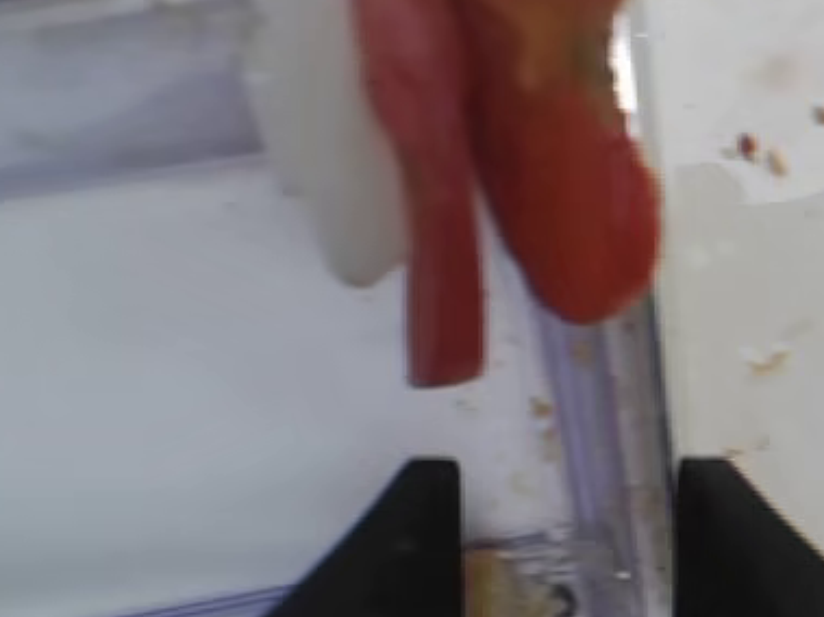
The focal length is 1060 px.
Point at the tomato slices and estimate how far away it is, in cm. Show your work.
Location: (507, 81)
Edges: (372, 105), (610, 85)
Apparent size = √((610 − 372)² + (105 − 85)²) = 239 px
Physical size ≈ 3.2 cm
Distance = focal length × physical size / apparent size = 1060 × 3.2 / 239 = 14.2 cm
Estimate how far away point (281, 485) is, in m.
0.227
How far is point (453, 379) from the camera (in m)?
0.158
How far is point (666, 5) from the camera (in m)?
0.188
